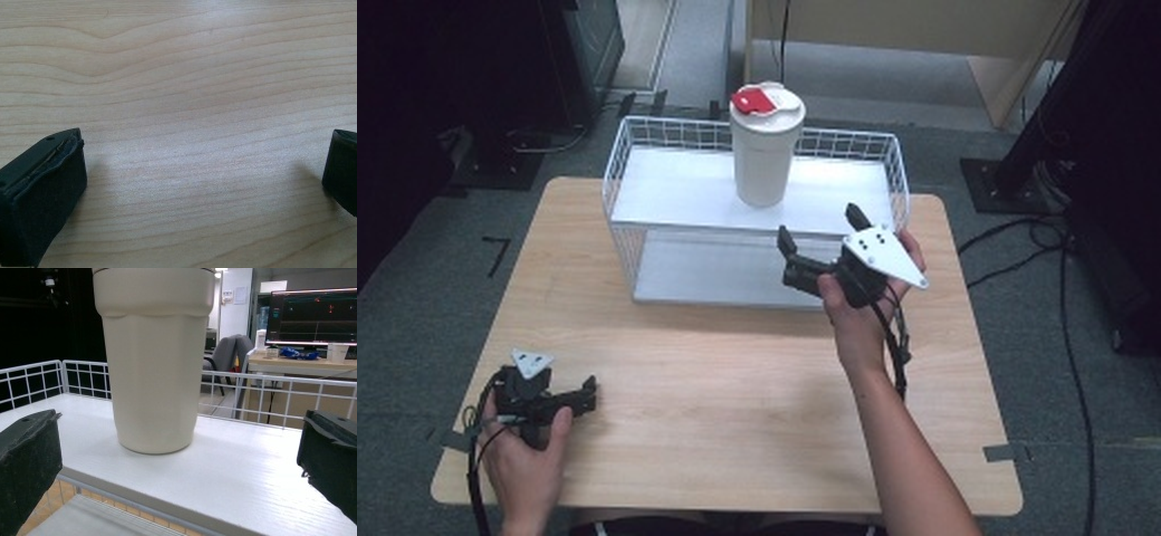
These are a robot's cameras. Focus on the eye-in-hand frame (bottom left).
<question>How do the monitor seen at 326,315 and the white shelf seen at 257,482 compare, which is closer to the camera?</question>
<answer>The white shelf.</answer>
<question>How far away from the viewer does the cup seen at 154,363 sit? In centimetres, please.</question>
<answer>~16.6 centimeters.</answer>
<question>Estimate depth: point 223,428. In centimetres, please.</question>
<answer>~25.2 centimeters.</answer>
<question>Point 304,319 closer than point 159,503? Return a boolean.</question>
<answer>False</answer>
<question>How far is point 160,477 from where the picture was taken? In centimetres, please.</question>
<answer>~16.9 centimeters.</answer>
